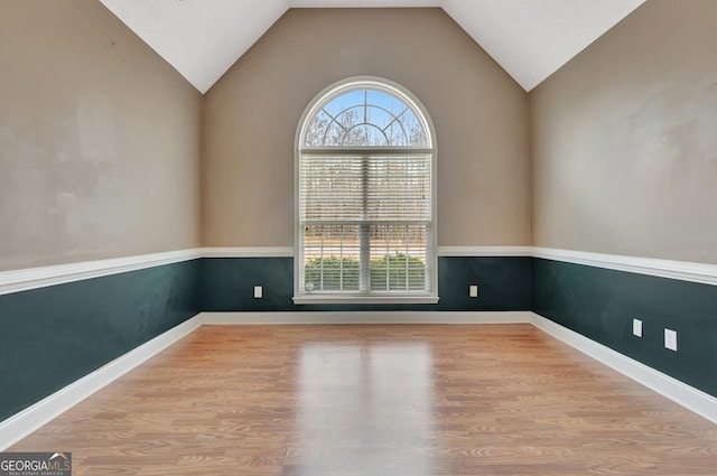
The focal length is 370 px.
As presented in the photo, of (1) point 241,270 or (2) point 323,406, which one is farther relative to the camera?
(1) point 241,270

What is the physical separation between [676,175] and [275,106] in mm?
3463

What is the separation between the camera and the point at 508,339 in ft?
11.2

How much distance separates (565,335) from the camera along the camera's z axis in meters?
3.37

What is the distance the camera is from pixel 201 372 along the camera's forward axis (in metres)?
2.67

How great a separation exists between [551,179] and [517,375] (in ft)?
6.55

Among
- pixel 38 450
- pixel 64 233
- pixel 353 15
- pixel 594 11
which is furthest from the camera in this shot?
pixel 353 15

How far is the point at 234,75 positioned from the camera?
392 cm

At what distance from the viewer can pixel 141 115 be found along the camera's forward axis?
9.52 feet

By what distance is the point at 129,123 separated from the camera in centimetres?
274

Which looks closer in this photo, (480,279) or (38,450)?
(38,450)

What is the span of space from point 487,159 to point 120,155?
11.1 ft

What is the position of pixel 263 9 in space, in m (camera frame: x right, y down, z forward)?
(-0.93, -2.23, 3.59)

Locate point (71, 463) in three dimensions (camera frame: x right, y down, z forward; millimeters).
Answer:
(-1281, 1004, 1639)

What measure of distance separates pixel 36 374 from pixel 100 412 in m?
0.39

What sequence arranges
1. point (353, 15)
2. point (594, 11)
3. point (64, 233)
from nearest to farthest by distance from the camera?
point (64, 233)
point (594, 11)
point (353, 15)

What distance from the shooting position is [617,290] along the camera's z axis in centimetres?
273

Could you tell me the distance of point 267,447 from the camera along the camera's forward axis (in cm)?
175

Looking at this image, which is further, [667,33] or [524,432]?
[667,33]

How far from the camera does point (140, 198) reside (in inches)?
113

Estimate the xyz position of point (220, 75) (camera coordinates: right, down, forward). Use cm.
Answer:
(-147, -172, 390)

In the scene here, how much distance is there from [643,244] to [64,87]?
3733 millimetres

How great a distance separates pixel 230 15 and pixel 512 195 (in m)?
3.29
